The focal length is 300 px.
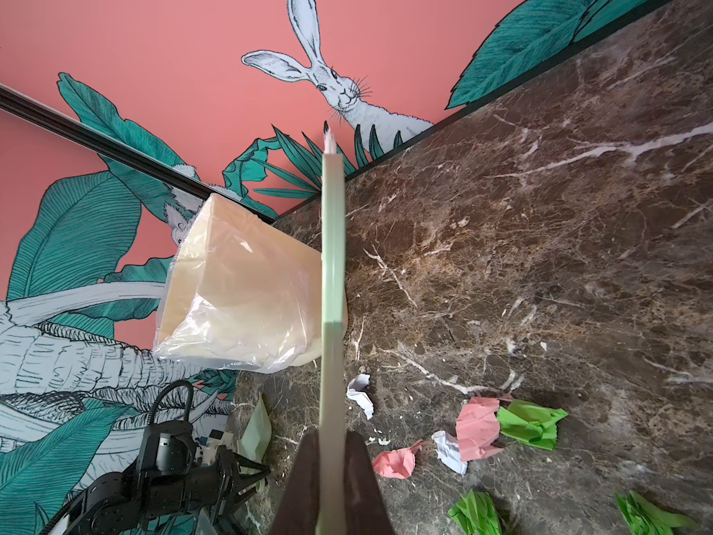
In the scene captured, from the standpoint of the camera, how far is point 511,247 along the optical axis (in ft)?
1.220

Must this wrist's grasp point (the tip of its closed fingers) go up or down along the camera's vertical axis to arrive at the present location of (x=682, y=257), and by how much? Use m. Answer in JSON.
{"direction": "up", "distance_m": 0.061}

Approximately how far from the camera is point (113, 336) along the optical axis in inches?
26.54

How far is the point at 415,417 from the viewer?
390mm

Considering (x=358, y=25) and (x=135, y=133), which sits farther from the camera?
(x=135, y=133)

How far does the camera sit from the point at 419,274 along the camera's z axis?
0.456m

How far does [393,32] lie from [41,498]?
3.445ft

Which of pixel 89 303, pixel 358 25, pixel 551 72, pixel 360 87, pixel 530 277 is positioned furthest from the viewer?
pixel 89 303

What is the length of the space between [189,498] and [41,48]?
788mm

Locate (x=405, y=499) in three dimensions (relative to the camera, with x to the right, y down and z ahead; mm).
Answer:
(58, 266, 367)

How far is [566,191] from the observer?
1.144ft

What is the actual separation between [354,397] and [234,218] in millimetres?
310

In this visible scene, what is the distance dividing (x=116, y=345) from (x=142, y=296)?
0.409ft

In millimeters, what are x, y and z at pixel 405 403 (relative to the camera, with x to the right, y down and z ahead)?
(63, 172, 406)

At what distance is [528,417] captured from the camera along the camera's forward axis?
0.282 metres

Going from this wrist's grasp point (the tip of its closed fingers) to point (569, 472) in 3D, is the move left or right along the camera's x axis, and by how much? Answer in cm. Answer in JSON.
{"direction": "right", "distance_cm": 19.3}

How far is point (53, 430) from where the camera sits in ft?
1.900

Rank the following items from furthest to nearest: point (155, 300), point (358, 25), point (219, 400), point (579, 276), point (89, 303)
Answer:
point (219, 400) > point (155, 300) > point (89, 303) > point (358, 25) > point (579, 276)

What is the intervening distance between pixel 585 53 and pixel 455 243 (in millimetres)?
242

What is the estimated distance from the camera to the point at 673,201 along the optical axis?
285 millimetres

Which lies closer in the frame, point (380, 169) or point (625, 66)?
point (625, 66)

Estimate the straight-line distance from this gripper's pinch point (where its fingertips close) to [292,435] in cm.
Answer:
53.9

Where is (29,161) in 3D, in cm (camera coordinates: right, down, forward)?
(-73.8, -22.6, 61.5)

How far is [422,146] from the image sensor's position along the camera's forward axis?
53.7cm

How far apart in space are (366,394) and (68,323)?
69.7 cm

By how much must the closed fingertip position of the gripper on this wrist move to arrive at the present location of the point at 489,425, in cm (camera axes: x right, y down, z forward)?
(14.4, 9.8, 22.4)

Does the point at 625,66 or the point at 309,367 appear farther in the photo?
the point at 309,367
